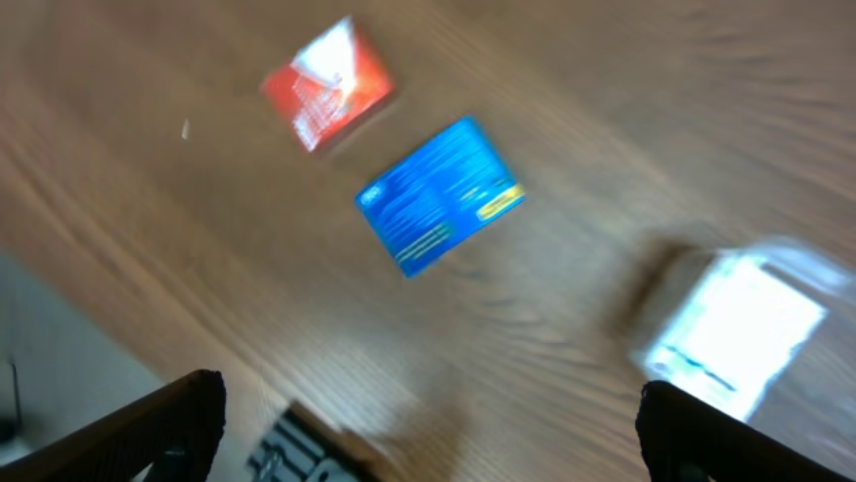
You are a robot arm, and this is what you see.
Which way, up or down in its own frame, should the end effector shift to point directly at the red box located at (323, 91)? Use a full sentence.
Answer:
For pointing at the red box located at (323, 91), the required vertical shift in the tool frame is up.
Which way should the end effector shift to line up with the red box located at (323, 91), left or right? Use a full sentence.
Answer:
The red box located at (323, 91) lies to the gripper's left.
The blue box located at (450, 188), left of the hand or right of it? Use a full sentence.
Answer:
The blue box located at (450, 188) is positioned to the gripper's right.
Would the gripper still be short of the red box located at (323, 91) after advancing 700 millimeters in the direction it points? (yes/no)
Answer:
No
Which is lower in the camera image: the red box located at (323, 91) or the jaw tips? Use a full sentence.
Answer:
The jaw tips are lower in the camera image.
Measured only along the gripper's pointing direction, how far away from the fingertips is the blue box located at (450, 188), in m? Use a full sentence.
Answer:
Counting only the direction the gripper points, the blue box located at (450, 188) is ahead of the jaw tips by 0.260 meters.
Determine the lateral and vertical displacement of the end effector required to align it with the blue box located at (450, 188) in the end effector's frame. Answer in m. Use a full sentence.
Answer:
The alignment correction needed for the blue box located at (450, 188) in the gripper's own frame is 0.017 meters to the right and 0.042 meters down.
